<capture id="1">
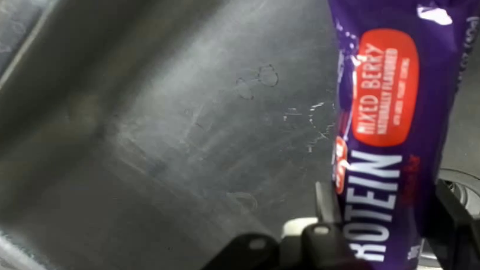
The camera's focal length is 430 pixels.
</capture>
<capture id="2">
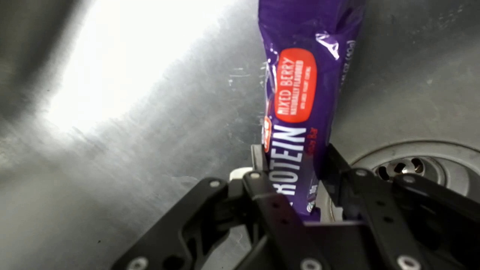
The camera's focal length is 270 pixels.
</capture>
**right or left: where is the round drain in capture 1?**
Right.

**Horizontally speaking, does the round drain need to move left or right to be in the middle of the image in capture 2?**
Left.

